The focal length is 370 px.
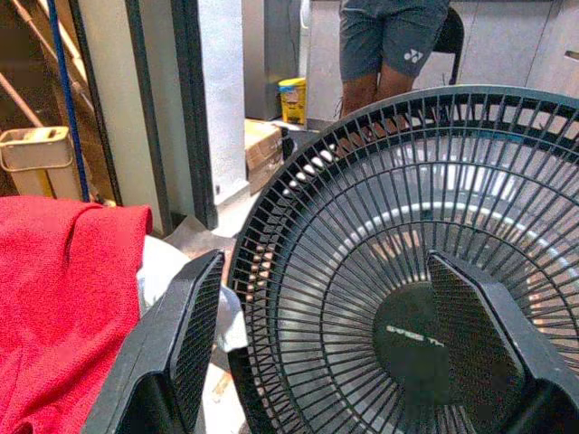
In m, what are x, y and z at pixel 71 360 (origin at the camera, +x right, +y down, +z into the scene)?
(-0.126, 0.085, 0.209)

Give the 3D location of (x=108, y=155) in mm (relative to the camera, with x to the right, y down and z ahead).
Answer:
(-563, -171, 1122)

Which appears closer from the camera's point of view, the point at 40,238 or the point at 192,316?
the point at 192,316

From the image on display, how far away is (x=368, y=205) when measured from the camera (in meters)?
0.253

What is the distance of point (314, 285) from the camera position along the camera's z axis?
277 millimetres

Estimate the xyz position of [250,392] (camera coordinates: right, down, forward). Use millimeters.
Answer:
(-30, 135, 272)

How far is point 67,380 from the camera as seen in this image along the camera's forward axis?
20.0 centimetres

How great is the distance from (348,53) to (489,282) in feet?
3.907

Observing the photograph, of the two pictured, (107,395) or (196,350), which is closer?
(107,395)

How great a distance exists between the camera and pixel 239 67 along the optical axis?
1.141m

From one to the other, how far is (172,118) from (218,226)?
371 millimetres

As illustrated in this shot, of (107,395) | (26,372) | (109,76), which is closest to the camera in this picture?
(107,395)

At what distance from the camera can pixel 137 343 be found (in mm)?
73

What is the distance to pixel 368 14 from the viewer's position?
1081mm

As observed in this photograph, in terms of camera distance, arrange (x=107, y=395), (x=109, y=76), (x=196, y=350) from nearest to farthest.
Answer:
(x=107, y=395) → (x=196, y=350) → (x=109, y=76)

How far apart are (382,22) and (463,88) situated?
1.023 m

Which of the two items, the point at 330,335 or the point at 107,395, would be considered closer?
the point at 107,395

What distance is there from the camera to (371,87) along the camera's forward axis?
3.852ft

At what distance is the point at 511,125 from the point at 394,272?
0.367ft

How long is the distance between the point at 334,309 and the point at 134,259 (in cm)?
14.4

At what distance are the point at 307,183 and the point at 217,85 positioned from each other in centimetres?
91.4

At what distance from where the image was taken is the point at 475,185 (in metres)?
0.213

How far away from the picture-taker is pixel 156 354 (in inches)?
2.75
